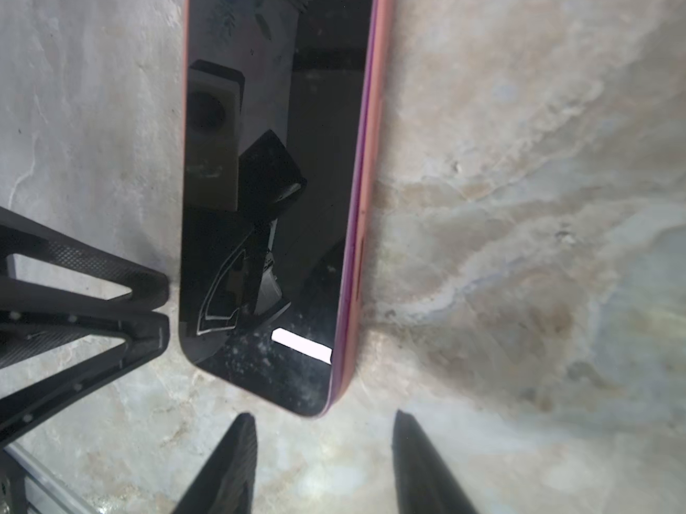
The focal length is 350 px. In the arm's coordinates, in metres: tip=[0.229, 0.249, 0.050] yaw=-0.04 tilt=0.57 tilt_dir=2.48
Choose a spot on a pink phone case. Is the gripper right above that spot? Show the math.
Pink phone case: at (345, 346)
Going straight down, the gripper lands at: (368, 366)
Error right in the picture ≈ -0.004 m
Error up in the picture ≈ 0.011 m
Picture right, in the arm's axes = (cos(yaw), sin(yaw)) = (cos(-0.04), sin(-0.04)) = (0.999, -0.040)
Picture up, in the arm's axes = (-sin(yaw), cos(yaw)) = (0.040, 0.999)
Move = error right × picture right + error up × picture up = -0.004 × (0.999, -0.040) + 0.011 × (0.040, 0.999) = (-0.004, 0.011) m
Goal = tip + move = (0.229, 0.249) + (-0.004, 0.011) = (0.225, 0.260) m
Distance to move = √((-0.004)² + 0.011²) = 0.012 m
Lined up (within 0.02 m)? 0.012 < 0.02, so yes
